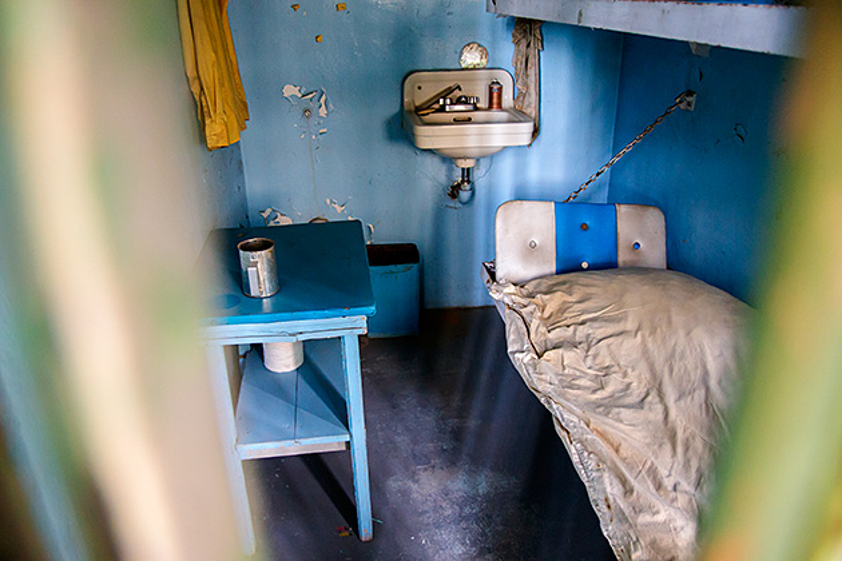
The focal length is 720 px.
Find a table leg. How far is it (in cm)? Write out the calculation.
Pixel: (231, 444)
Edge pixels: (213, 345), (250, 553)
Apparent span = √((250 − 213)² + (553 − 345)²) = 211 px
Actual span ≈ 49.1 cm
Depth = focal length × actual span / apparent span = 720 × 49.1 / 211 = 167.5 cm
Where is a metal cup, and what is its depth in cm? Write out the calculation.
Pixel: (258, 267)
Edge pixels: (254, 238), (262, 297)
Apparent span = √((262 − 254)² + (297 − 238)²) = 60 px
Actual span ≈ 13.2 cm
Depth = focal length × actual span / apparent span = 720 × 13.2 / 60 = 158.4 cm
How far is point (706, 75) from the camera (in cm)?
217.3
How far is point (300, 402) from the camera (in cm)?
183.4
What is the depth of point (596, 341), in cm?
190.1
